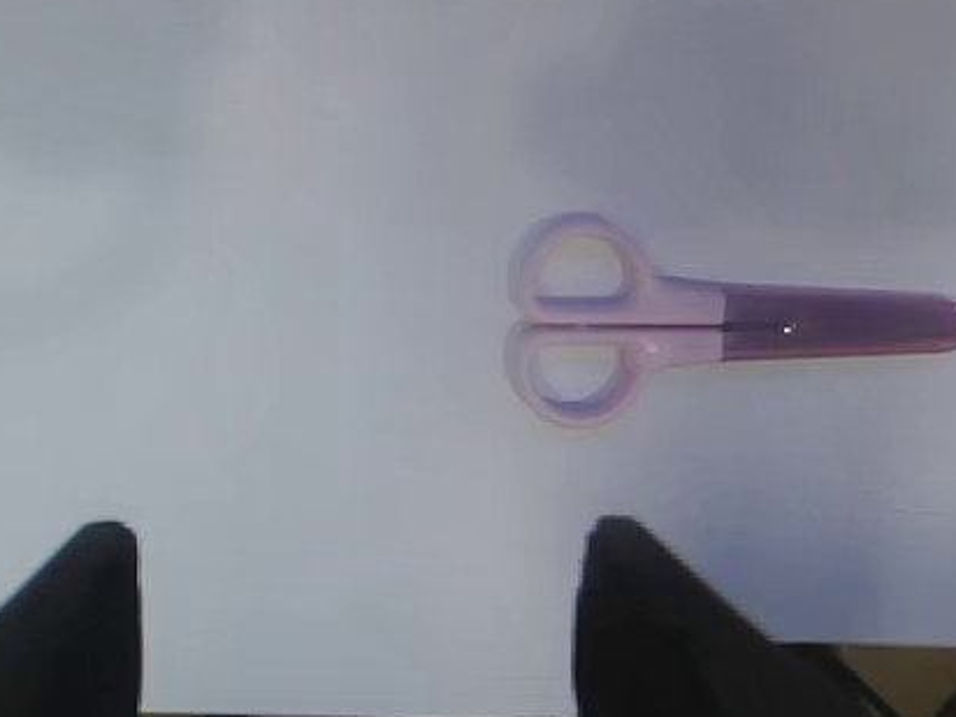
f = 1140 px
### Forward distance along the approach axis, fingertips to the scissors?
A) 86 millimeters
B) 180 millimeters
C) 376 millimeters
B

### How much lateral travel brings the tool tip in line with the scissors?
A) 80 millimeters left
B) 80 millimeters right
B

